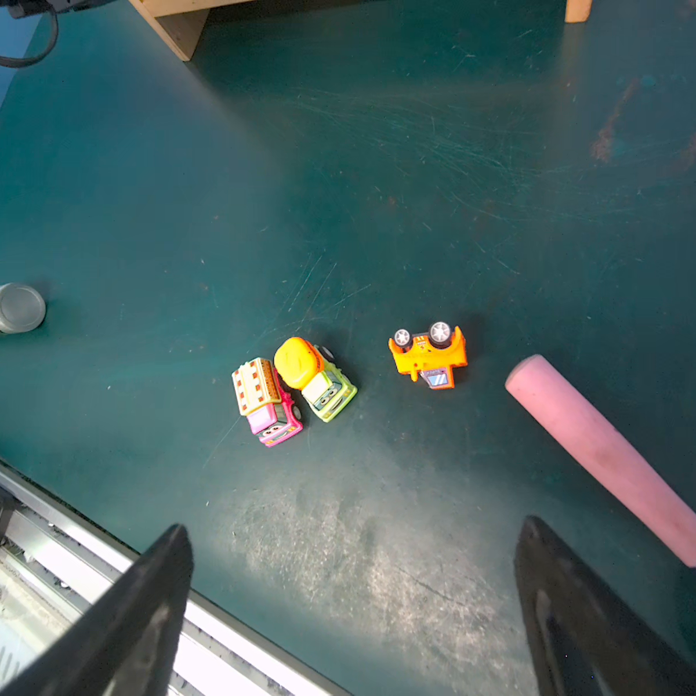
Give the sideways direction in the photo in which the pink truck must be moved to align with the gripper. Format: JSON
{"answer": "right"}

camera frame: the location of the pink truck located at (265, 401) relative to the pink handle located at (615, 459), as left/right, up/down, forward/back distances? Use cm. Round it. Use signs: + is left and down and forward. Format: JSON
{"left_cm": 18, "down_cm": -1, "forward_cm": 7}

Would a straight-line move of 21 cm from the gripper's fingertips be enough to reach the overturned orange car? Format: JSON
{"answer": true}

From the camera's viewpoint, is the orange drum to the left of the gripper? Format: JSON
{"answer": true}

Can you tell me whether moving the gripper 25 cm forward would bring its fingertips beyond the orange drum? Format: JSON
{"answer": true}

